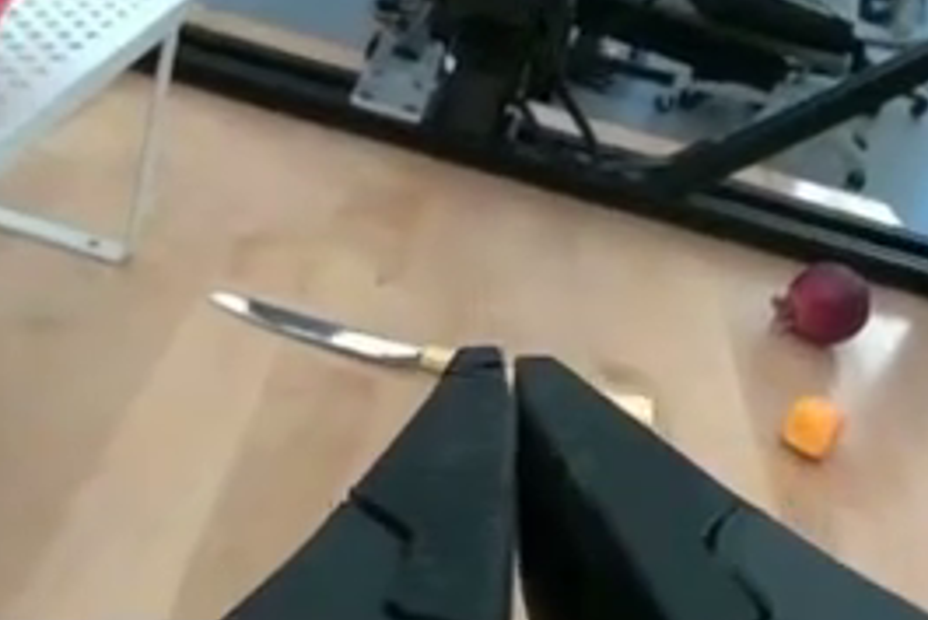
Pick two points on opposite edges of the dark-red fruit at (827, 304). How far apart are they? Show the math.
Physical size ≈ 5.3 cm
Endpoints: (775, 304), (870, 304)
Size in the image = 870 - 775 = 95 px
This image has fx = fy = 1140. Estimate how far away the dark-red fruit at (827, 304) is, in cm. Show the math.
Distance from the camera = focal length * physical size / size in the image = 1140 * 5.3 / 95 = 63.6 cm
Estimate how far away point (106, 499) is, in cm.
40.6
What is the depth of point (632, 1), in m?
1.138
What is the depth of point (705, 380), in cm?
59.7
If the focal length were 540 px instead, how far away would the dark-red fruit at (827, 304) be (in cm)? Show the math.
Distance from the camera = focal length * physical size / size in the image = 540 * 5.3 / 95 = 30.1 cm
